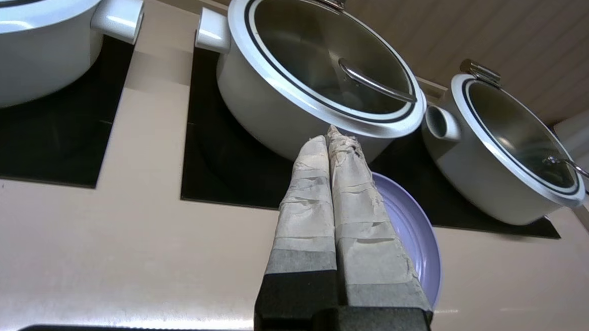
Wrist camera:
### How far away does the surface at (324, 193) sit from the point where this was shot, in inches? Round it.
roughly 4 in

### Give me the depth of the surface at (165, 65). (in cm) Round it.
roughly 49 cm

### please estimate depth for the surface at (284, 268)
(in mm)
roughly 82 mm

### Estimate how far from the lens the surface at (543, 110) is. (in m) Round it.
roughly 1.02 m

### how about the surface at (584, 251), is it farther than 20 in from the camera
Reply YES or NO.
YES

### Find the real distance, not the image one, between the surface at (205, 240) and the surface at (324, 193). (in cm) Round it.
roughly 28 cm

